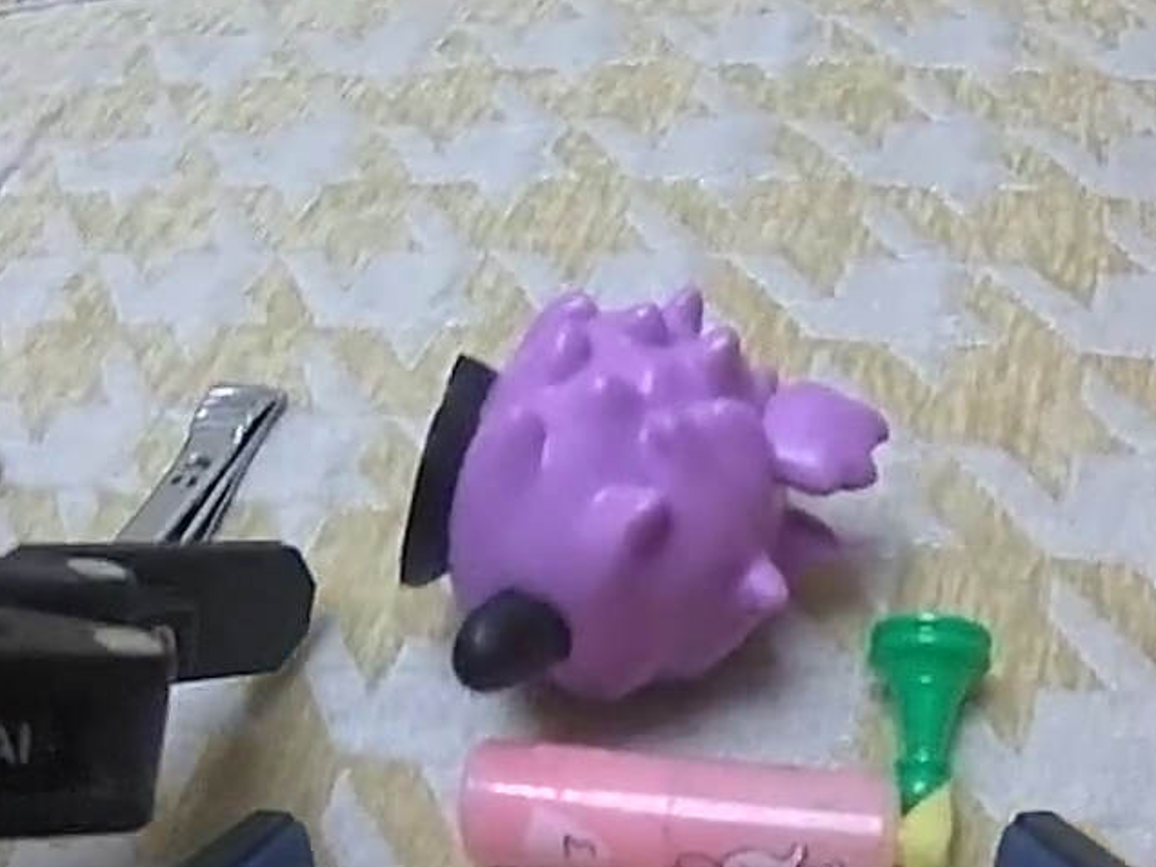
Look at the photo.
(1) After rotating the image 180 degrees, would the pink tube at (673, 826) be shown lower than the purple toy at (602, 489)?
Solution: no
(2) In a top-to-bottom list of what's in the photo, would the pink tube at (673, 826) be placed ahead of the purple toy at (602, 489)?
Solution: no
